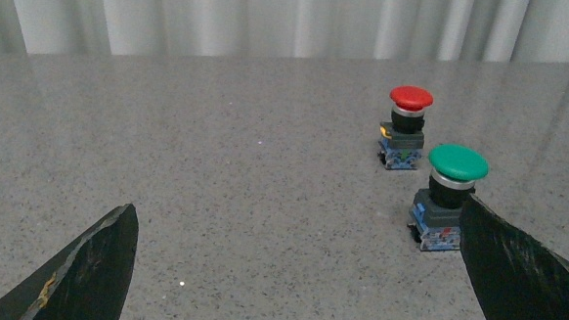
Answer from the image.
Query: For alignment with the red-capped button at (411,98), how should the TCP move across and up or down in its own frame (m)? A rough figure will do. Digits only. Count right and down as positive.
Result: 0.13, 0.08
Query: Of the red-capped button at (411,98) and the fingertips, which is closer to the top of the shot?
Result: The red-capped button at (411,98).
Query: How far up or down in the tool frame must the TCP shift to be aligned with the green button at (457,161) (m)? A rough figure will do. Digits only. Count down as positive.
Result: 0.09
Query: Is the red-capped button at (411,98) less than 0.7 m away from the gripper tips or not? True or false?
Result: True.
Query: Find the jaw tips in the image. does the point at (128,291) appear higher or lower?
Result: Lower.
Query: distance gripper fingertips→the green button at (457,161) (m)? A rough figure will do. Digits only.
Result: 0.22
